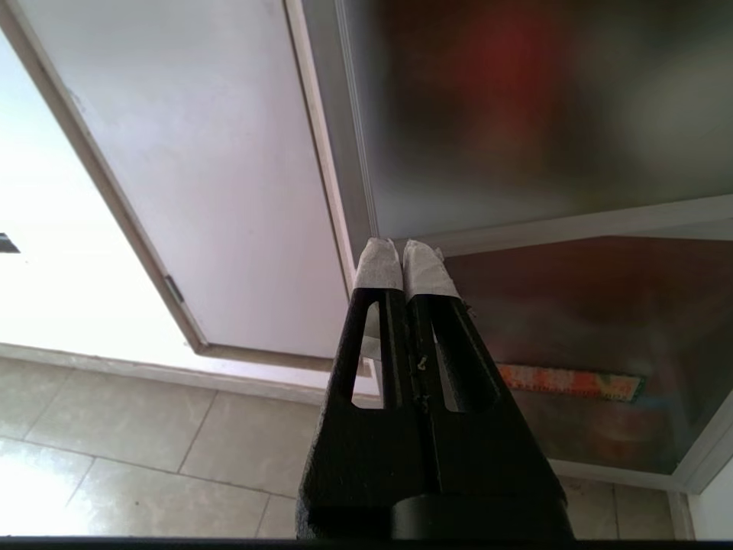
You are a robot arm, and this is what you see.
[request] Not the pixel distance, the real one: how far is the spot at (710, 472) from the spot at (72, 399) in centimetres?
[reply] approximately 188.4 centimetres
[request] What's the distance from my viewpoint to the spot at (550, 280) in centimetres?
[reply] approximately 76.2 centimetres
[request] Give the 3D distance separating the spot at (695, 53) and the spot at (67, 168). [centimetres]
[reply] approximately 117.2 centimetres
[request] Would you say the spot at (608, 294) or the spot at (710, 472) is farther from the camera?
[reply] the spot at (710, 472)
